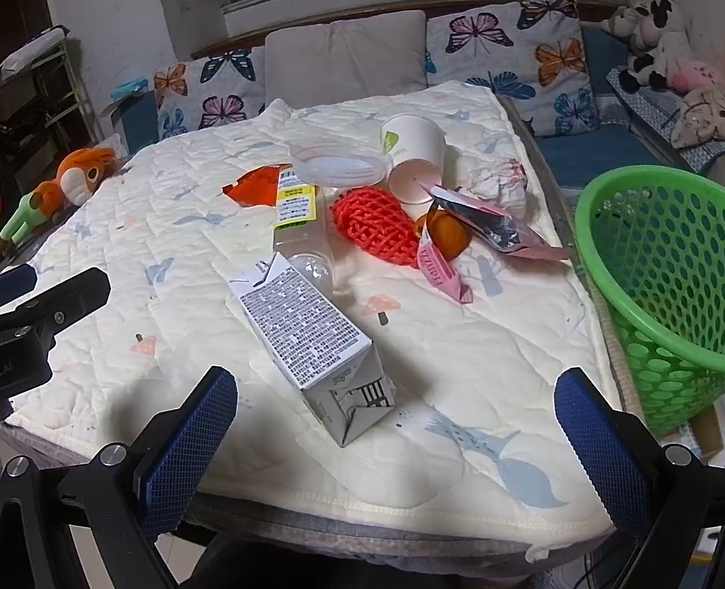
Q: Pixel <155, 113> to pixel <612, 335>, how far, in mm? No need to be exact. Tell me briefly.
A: Best guess: 1832mm.
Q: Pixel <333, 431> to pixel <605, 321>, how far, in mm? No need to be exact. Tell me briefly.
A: Best guess: 196mm.
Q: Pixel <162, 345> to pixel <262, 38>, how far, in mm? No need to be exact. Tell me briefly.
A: Best guess: 1462mm.
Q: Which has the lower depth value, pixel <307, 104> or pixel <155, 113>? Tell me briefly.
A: It's pixel <307, 104>.
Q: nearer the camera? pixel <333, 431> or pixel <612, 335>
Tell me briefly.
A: Pixel <333, 431>.
